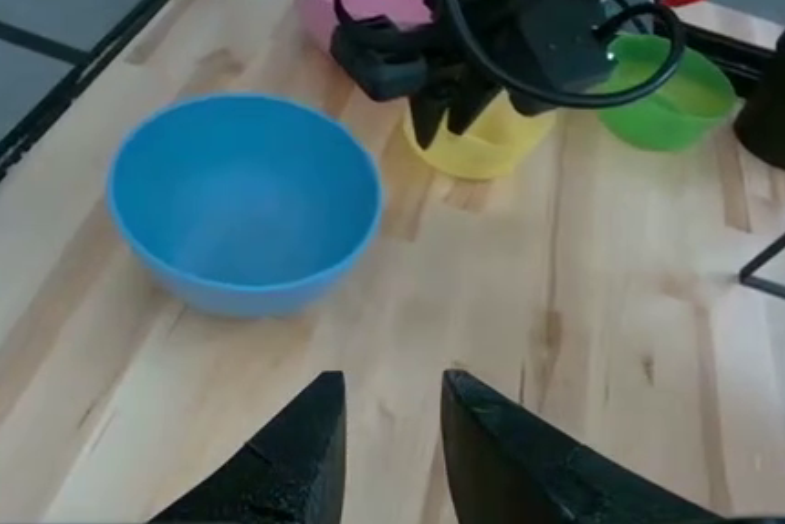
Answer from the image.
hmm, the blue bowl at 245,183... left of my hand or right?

Left

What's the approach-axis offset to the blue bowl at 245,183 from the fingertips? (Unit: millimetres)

About 306 millimetres

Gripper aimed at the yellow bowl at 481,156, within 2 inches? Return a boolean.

False

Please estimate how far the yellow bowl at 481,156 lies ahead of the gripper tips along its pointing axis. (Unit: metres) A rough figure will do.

About 0.36 metres

